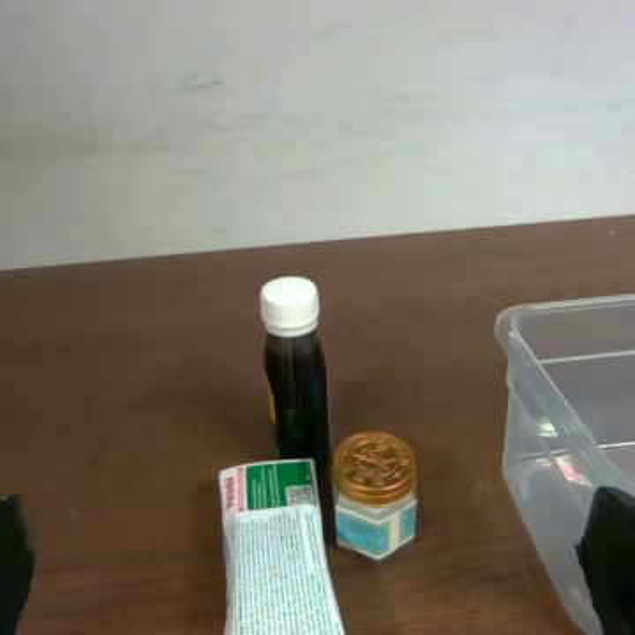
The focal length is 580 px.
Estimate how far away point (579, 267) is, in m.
0.545
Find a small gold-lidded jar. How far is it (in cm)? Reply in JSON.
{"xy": [374, 461], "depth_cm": 27.1}
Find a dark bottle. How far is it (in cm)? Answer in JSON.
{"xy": [288, 297], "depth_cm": 28.7}
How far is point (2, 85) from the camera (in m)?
0.526
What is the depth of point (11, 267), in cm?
61.6
